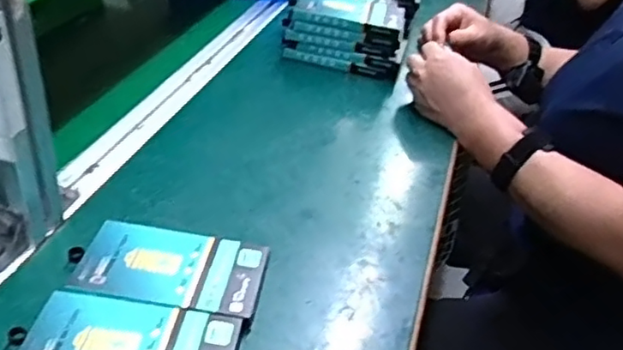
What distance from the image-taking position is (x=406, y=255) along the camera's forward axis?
52.0cm

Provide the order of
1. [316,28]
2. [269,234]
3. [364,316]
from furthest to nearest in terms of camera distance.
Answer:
1. [316,28]
2. [269,234]
3. [364,316]

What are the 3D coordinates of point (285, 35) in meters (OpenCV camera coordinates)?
(-0.032, -0.177, 0.807)

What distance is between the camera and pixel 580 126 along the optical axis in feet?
2.04

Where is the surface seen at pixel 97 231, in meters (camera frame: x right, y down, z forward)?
(-0.171, 0.046, 0.485)

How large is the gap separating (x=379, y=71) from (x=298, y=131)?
0.19 metres

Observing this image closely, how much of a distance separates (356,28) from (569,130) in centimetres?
28.8

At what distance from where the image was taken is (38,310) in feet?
1.34

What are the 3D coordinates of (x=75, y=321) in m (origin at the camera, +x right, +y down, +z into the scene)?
(-0.158, 0.099, 0.403)

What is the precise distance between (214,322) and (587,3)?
1311 mm

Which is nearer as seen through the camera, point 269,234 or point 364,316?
point 364,316

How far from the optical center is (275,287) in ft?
1.54

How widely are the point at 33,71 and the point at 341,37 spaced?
0.44m

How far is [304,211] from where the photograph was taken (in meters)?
0.56

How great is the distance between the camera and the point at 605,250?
598 mm

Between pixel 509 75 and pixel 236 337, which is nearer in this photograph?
pixel 236 337

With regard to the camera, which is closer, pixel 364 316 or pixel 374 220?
pixel 364 316

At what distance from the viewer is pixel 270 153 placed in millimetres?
628

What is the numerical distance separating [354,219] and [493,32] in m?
0.42

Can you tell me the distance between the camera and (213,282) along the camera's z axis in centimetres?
44.6

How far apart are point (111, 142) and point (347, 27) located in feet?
1.07

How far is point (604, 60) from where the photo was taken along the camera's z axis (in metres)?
0.68

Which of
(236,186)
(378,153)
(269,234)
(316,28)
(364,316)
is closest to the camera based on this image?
(364,316)
